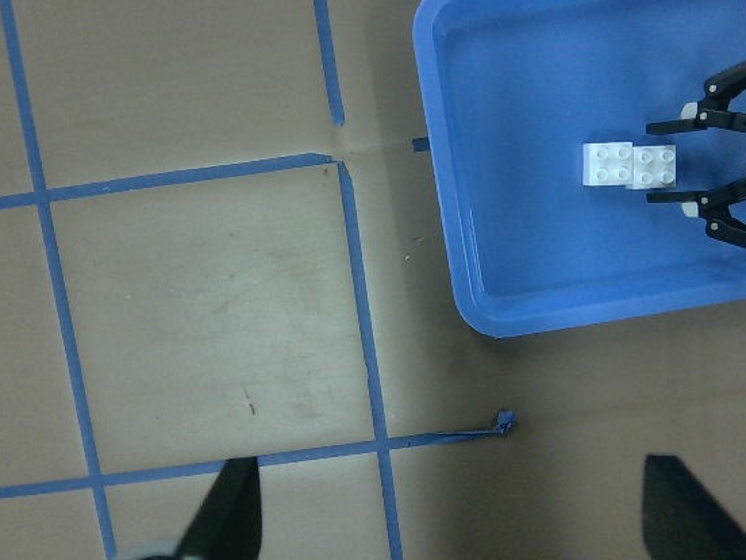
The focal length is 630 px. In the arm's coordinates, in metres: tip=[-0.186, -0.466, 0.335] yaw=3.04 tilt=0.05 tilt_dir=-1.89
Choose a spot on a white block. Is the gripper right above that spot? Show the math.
White block: pixel (608, 167)
Where the gripper would land: (421, 280)
Error right in the picture ≈ 0.144 m
Error up in the picture ≈ 0.085 m
Picture right, in the arm's axes = (cos(yaw), sin(yaw)) = (cos(3.04), sin(3.04)) = (-0.995, 0.101)
Picture up, in the arm's axes = (-sin(yaw), cos(yaw)) = (-0.101, -0.995)
Move = error right × picture right + error up × picture up = 0.144 × (-0.995, 0.101) + 0.085 × (-0.101, -0.995) = (-0.152, -0.070) m
Goal = tip + move = (-0.186, -0.466) + (-0.152, -0.070) = (-0.338, -0.536) m
Distance to move = √((-0.152)² + (-0.070)²) = 0.167 m
Lined up (within 0.02 m)? 0.167 ≥ 0.02, so no
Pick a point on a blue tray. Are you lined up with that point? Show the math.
Blue tray: pixel (545, 60)
Where the gripper would land: (421, 280)
Error right in the picture ≈ 0.100 m
Error up in the picture ≈ 0.169 m
Picture right, in the arm's axes = (cos(yaw), sin(yaw)) = (cos(3.04), sin(3.04)) = (-0.995, 0.101)
Picture up, in the arm's axes = (-sin(yaw), cos(yaw)) = (-0.101, -0.995)
Move = error right × picture right + error up × picture up = 0.100 × (-0.995, 0.101) + 0.169 × (-0.101, -0.995) = (-0.117, -0.158) m
Goal = tip + move = (-0.186, -0.466) + (-0.117, -0.158) = (-0.303, -0.624) m
Distance to move = √((-0.117)² + (-0.158)²) = 0.197 m
Lined up (within 0.02 m)? 0.197 ≥ 0.02, so no
